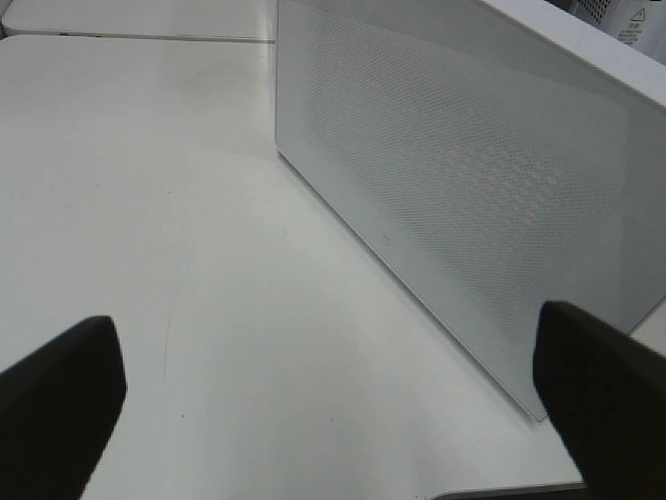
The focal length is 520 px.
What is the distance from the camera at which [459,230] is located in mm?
360

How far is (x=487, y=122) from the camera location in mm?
296

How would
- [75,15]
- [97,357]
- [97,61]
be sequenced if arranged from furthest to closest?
[75,15] → [97,61] → [97,357]

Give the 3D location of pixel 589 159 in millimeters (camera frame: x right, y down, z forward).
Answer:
(124, -44, 255)

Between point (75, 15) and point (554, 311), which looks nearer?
point (554, 311)

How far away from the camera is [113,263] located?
454mm

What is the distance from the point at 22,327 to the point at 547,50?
1.340 feet

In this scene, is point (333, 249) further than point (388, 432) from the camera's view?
Yes

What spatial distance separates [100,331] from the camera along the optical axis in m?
0.111

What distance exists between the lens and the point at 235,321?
1.407ft

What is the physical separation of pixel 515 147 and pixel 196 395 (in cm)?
27.6

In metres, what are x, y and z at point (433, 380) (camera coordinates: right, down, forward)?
(0.078, 0.101, 0.411)

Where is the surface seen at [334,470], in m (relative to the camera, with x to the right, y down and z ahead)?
(0.001, 0.149, 0.364)

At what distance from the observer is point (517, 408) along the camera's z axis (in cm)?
40.4

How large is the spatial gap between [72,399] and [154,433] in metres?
0.295

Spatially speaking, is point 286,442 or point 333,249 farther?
point 333,249

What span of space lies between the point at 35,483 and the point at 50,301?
1.249 ft

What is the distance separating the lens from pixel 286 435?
37.6 centimetres

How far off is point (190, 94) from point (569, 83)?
0.477m

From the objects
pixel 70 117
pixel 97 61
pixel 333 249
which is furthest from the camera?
pixel 97 61

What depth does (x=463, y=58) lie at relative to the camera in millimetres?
291

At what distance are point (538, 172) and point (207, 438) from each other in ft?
0.906

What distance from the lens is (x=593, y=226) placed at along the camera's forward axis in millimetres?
270
